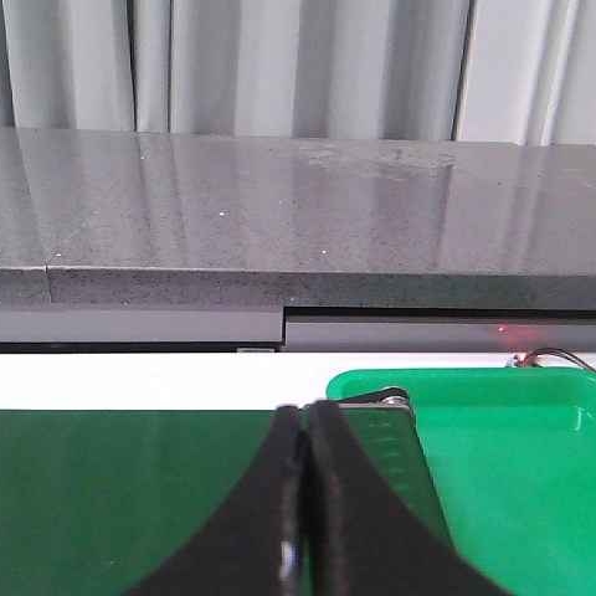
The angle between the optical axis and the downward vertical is 62°.
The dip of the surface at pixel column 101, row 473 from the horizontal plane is 1°.
